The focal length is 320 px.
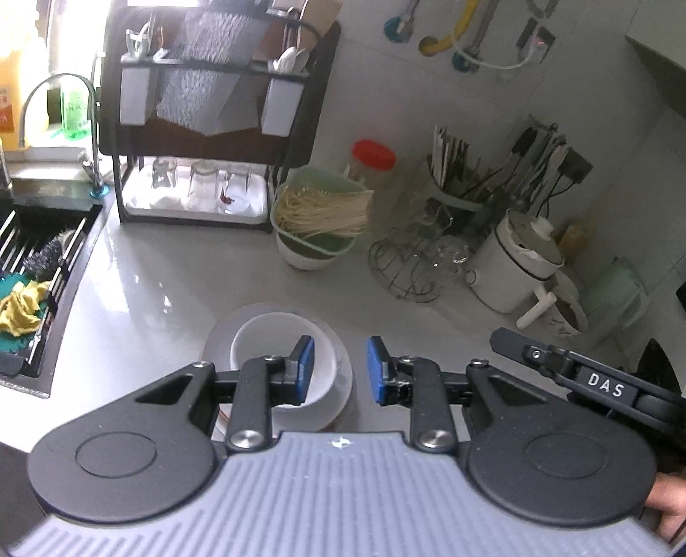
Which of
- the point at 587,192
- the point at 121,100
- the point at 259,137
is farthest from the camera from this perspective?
the point at 587,192

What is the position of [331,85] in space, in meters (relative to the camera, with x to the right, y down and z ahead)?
(-0.019, -0.353, 0.544)

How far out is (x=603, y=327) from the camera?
625mm

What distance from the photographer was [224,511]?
3.9 centimetres

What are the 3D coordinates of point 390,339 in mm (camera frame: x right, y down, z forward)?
(81, 116, 521)

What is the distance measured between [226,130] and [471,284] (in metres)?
0.571

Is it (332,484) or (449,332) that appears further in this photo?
(449,332)

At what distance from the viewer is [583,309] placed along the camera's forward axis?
2.426 ft

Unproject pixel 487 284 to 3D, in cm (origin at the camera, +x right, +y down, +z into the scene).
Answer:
(31.8, 3.2, 65.3)

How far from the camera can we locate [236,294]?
0.475 meters

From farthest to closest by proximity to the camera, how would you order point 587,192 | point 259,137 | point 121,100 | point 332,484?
point 587,192 > point 259,137 > point 121,100 > point 332,484

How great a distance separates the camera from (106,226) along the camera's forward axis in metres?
0.457

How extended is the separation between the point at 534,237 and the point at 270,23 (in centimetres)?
61.8

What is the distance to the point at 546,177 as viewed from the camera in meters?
0.656

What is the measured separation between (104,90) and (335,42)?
0.393m

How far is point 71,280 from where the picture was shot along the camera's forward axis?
0.368 metres

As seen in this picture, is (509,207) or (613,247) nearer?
(509,207)

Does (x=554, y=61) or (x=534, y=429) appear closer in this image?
(x=534, y=429)

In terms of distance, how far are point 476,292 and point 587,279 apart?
737 mm

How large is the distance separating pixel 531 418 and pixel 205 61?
47.1 cm

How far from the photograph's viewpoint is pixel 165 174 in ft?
1.668

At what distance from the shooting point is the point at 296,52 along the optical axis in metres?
0.373

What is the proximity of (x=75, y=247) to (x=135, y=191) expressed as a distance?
16.1cm
